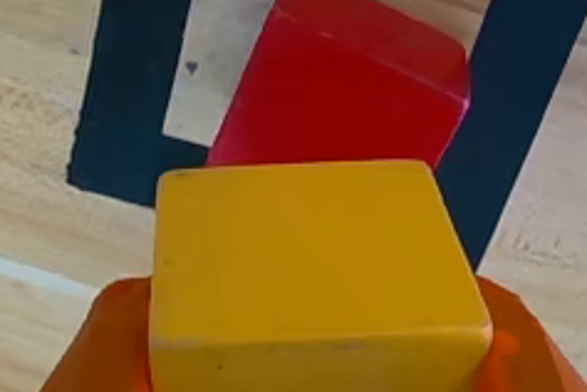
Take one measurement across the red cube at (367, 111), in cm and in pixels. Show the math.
Actual size ≈ 4.0 cm
Edge pixels: (249, 62), (450, 147)
Size in pixels = √((450 − 249)² + (147 − 62)²) = 218 px
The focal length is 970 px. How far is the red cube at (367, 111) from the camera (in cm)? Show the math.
Depth = focal length × actual size / size in pixels = 970 × 4.0 / 218 = 17.8 cm
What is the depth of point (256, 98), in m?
0.178
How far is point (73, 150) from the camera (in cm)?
23.6
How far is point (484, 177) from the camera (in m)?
0.222
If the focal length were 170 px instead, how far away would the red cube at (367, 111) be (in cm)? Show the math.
Depth = focal length × actual size / size in pixels = 170 × 4.0 / 218 = 3.1 cm
